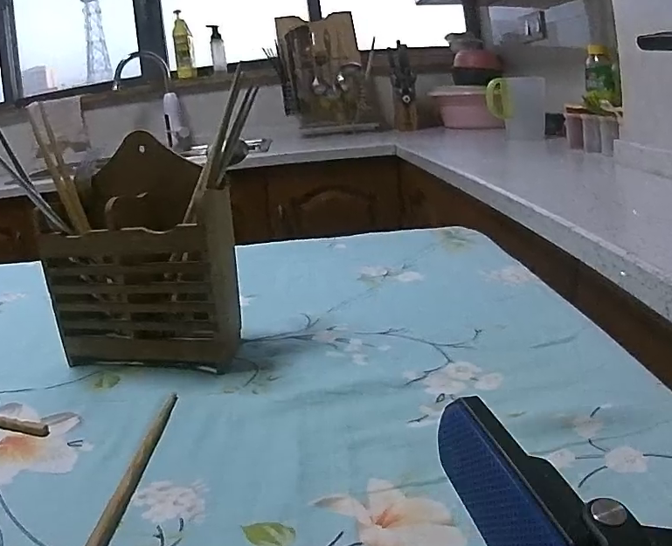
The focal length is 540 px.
Question: Farther one, the point at (294, 254) or the point at (255, 35)? Answer in JSON.
Answer: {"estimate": "point at (255, 35)"}

Question: Tell me if the holder seen at (143, 288) is nearer to the camera than 0.54 ft. Answer in JSON.
Answer: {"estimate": false}

Question: So is the point at (294, 140) further from the camera than 3.6 ft, would you say? Answer in JSON.
Answer: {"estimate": true}

